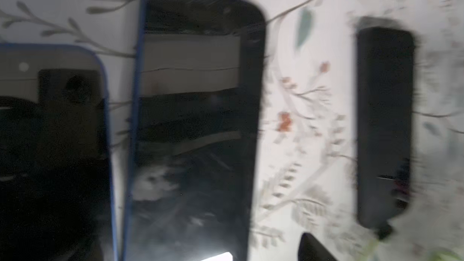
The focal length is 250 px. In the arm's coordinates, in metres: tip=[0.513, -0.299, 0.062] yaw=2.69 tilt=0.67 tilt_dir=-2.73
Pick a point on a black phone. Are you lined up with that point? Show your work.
Black phone: at (385, 43)
Spot straight below the gripper: (170, 217)
Gap right in the picture ≈ 0.174 m
Gap up in the picture ≈ 0.097 m
Picture right, in the arm's axes = (cos(yaw), sin(yaw)) = (cos(2.69), sin(2.69)) = (-0.900, 0.436)
Picture up, in the arm's axes = (-sin(yaw), cos(yaw)) = (-0.436, -0.900)
Move = gap right × picture right + gap up × picture up = 0.174 × (-0.900, 0.436) + 0.097 × (-0.436, -0.900) = (-0.199, -0.011) m
Target = tip + move = (0.513, -0.299) + (-0.199, -0.011) = (0.314, -0.310) m
Length of the move = √((-0.199)² + (-0.011)²) = 0.199 m
Lined up (within 0.02 m)? 0.199 ≥ 0.02, so no
